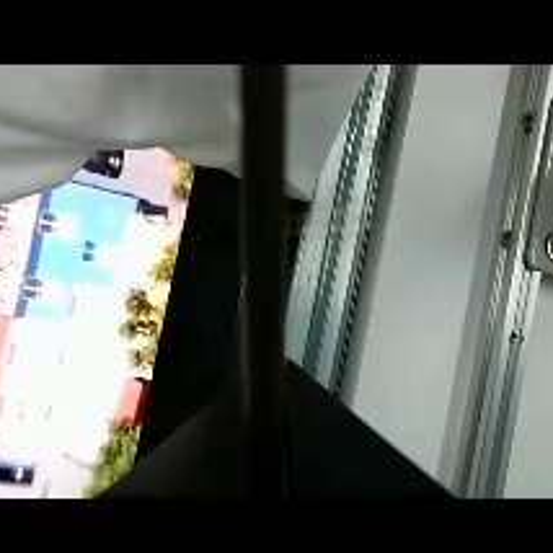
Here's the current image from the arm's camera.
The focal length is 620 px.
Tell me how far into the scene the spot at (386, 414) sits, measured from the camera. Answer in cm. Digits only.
32.6

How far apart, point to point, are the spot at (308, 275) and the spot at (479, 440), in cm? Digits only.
13.2

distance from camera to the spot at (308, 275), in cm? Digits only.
31.5

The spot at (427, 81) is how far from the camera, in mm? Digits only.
336

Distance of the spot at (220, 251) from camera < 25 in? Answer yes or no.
Yes.

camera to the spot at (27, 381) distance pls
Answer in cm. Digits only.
27.0

